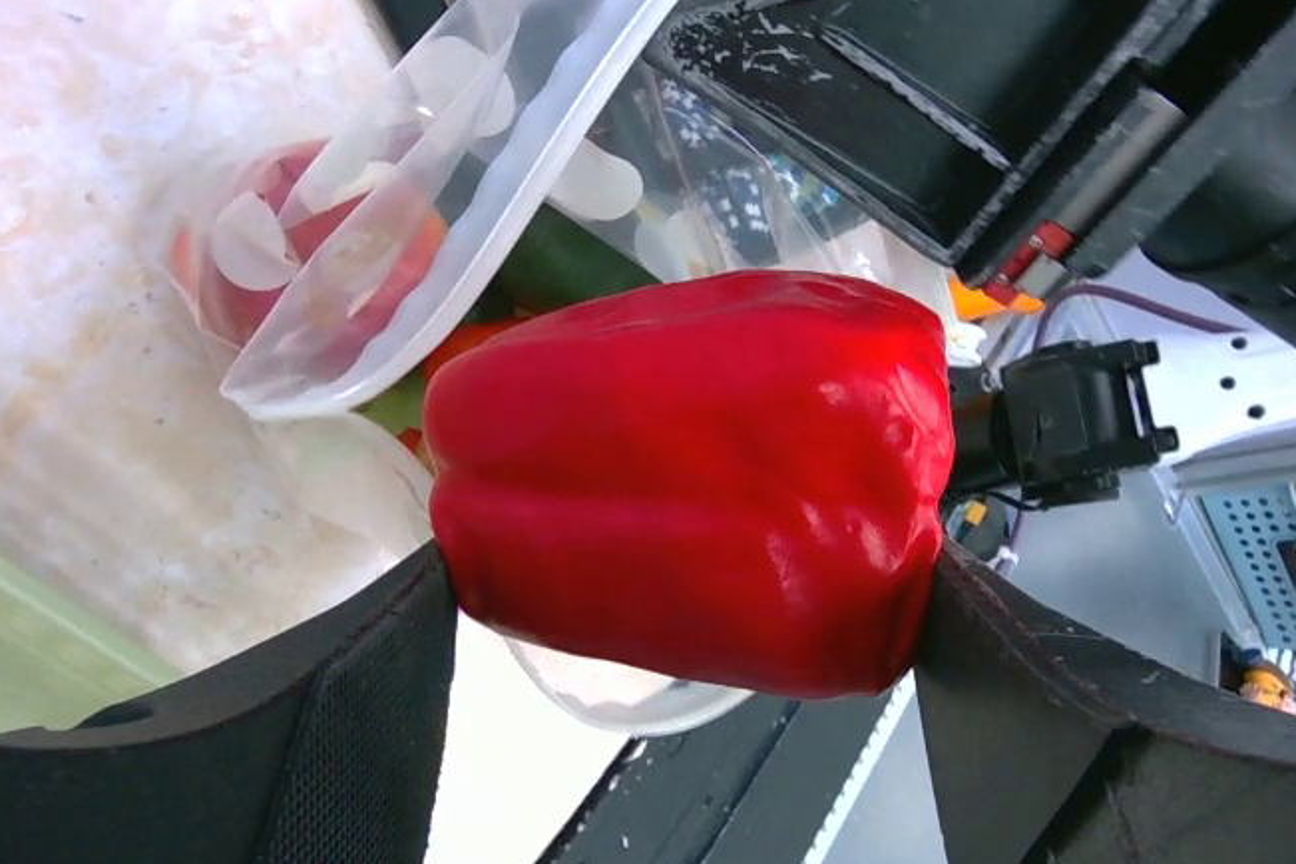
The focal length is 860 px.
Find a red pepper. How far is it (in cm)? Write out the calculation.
Location: (693, 432)
Opposite edges: (424, 433), (935, 502)
Size in the image = sqrt((935 - 424)^2 + (502 - 433)^2) = 516 px
True size ≈ 7.5 cm
Distance = focal length * true size / size in the image = 860 * 7.5 / 516 = 12.5 cm
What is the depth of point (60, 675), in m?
0.27
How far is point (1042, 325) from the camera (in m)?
0.60
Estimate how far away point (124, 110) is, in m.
0.31
